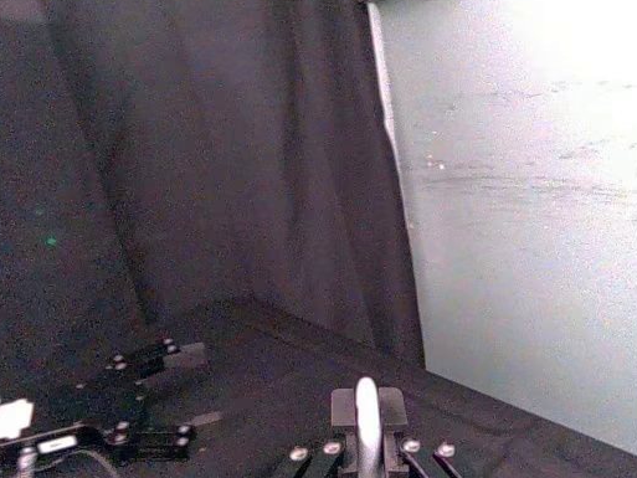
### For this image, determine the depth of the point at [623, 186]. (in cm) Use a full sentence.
The camera sees the point at [623, 186] at a depth of 60.7 cm.

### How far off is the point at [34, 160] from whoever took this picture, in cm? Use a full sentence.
From where the picture was taken, the point at [34, 160] is about 69.7 cm away.

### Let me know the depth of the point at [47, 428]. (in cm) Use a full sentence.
The camera sees the point at [47, 428] at a depth of 34.3 cm.

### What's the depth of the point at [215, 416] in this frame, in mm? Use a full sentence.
Measured from the camera, the point at [215, 416] is 365 mm away.

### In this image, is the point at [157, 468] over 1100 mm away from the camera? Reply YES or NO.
NO.

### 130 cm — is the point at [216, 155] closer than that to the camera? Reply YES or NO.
YES.

